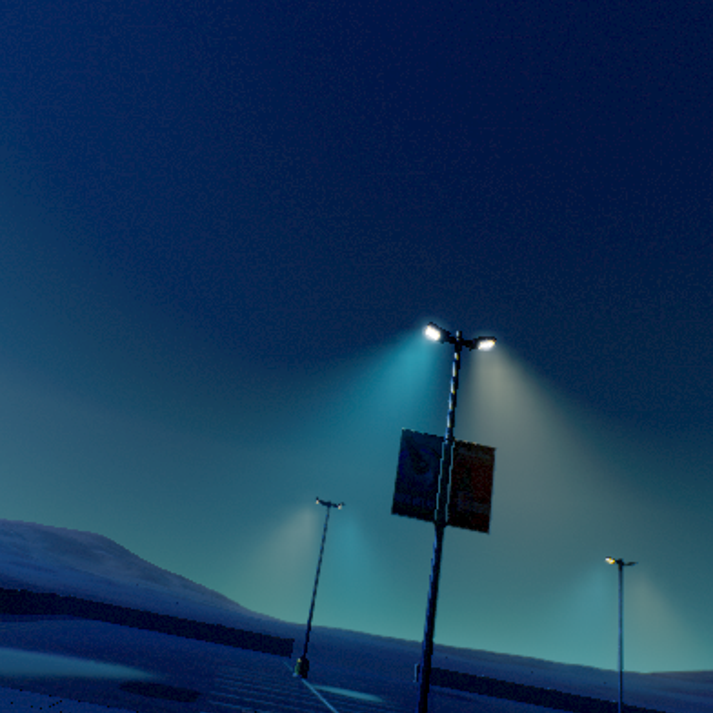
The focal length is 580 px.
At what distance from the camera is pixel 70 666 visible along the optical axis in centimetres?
1658

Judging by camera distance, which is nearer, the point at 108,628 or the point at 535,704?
the point at 108,628

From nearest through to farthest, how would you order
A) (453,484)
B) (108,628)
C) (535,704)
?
1. (453,484)
2. (108,628)
3. (535,704)

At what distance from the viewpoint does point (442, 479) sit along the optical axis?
13.4 m

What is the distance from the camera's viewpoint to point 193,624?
46.6 meters

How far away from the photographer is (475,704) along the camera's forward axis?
3523 cm

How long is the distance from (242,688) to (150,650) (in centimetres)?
1056

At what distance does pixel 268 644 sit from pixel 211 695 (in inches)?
1338

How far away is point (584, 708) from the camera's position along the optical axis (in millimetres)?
50111

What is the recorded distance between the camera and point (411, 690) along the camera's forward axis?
121 feet

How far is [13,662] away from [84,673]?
2030 millimetres

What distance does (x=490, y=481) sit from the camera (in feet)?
44.8

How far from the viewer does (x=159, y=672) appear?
776 inches

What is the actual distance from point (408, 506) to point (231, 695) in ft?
34.0

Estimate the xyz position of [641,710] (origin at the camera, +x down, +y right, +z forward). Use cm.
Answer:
(3214, 2505, 5103)

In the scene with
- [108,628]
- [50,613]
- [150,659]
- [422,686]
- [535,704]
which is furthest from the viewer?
[535,704]

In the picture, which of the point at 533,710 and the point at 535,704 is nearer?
the point at 533,710

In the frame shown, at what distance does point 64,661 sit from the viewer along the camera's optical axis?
1752 centimetres

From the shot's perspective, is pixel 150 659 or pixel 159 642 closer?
pixel 150 659

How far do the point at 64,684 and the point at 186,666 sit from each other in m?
11.4

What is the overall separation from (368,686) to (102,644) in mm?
15803

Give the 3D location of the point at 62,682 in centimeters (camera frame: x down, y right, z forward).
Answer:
(866, -771, 1356)

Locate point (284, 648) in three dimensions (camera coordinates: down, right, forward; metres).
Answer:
(25.80, -6.38, 47.24)
